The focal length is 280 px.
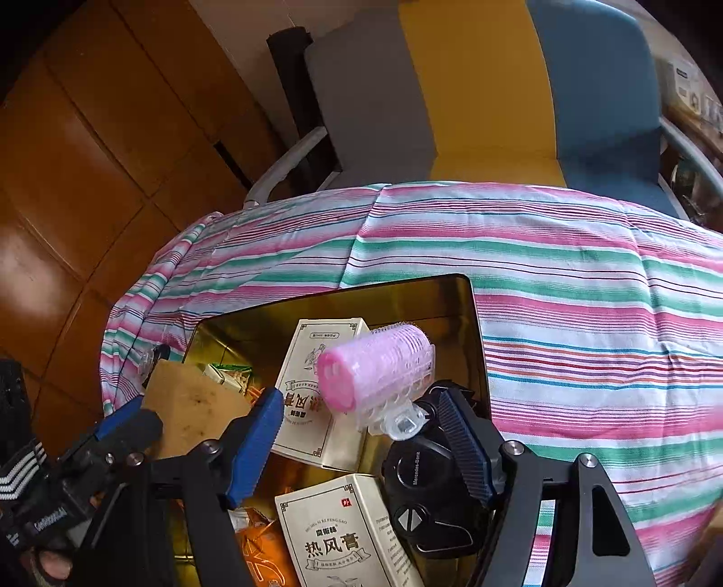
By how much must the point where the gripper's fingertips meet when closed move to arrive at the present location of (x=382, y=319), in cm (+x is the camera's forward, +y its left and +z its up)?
(8.7, -1.5, 3.4)

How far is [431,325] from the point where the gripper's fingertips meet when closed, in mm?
100

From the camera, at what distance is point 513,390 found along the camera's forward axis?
0.553 feet

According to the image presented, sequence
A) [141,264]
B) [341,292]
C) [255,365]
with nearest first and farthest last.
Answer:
[341,292], [255,365], [141,264]

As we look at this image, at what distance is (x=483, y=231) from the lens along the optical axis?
9.89 inches

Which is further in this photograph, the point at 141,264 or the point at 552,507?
the point at 141,264

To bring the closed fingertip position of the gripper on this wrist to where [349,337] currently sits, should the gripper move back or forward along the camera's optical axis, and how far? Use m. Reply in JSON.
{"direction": "forward", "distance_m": 0.042}

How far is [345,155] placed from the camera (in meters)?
0.870

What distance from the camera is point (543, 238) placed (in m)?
0.221

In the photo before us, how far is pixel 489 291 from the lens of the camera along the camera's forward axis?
0.708 ft

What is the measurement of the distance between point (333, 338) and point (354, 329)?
0.015 m

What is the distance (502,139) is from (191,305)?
0.845 metres

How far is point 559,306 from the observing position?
0.184m

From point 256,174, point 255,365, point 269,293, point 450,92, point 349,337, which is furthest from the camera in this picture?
point 256,174

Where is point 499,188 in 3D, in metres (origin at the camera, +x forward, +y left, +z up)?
(0.279, -0.167, 0.156)

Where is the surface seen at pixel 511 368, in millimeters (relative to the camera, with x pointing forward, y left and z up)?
(178, -109, -37)

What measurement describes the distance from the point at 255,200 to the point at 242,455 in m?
0.714

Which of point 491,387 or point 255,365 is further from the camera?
point 255,365

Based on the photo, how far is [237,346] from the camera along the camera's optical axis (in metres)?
0.285

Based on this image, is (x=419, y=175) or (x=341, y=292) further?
(x=419, y=175)

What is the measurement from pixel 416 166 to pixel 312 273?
0.663 m

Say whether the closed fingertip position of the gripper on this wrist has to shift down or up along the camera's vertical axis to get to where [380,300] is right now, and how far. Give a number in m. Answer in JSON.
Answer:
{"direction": "up", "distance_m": 0.048}

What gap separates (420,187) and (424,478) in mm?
330

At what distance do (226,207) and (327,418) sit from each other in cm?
118.0

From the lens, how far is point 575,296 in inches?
7.14

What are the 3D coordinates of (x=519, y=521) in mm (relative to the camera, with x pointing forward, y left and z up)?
(43, -36, -47)

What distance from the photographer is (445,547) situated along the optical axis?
10.7cm
